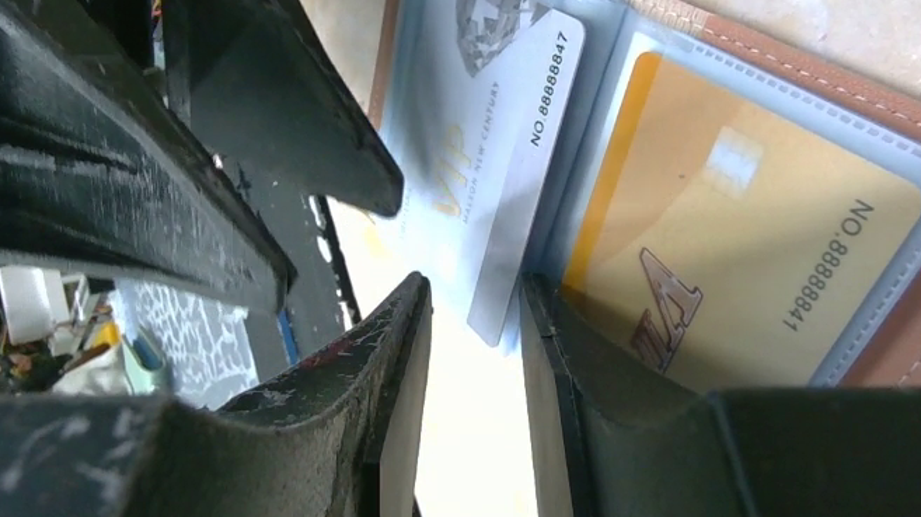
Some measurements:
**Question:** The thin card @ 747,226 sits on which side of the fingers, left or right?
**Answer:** right

